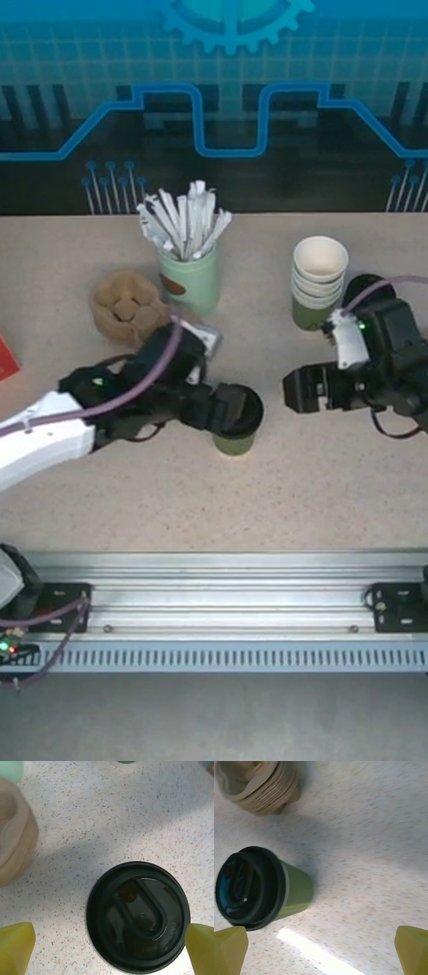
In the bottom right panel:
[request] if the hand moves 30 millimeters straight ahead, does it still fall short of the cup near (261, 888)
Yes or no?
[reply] yes
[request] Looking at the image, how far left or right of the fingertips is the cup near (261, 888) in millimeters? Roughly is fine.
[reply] left: 53
